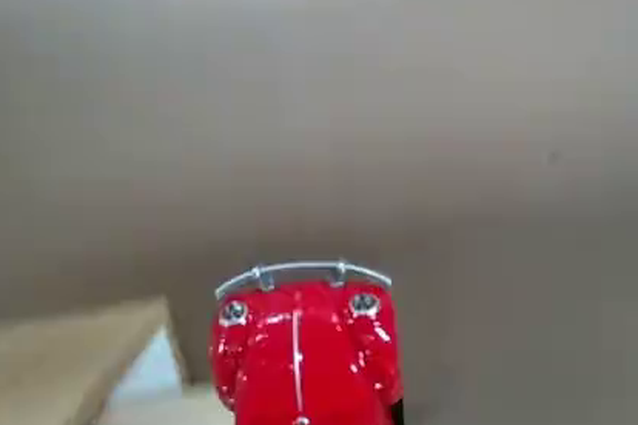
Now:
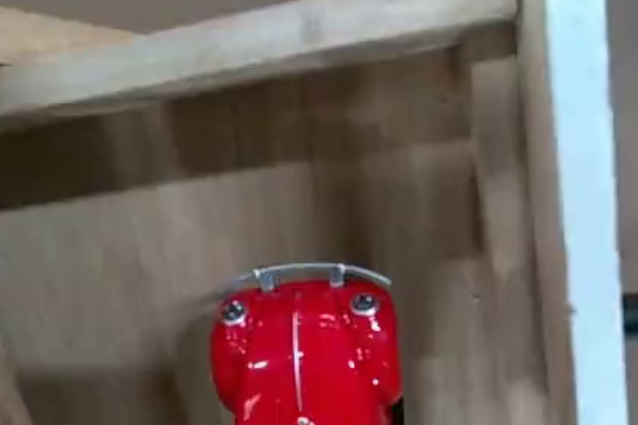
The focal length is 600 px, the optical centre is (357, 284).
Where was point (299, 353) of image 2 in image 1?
moved
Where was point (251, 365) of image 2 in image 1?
moved
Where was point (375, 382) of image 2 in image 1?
moved
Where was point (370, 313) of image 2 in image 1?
moved
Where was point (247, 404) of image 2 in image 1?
moved
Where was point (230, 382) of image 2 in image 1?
on the gripper
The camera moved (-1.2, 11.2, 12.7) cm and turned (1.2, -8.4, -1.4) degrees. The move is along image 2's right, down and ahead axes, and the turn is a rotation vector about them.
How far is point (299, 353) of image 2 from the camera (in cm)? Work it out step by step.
Same point in image 1: it moved, so can't triangulate
Depth ≈ 13.2 cm
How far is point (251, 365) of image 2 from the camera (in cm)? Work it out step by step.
Same point in image 1: it moved, so can't triangulate
Depth ≈ 13.1 cm
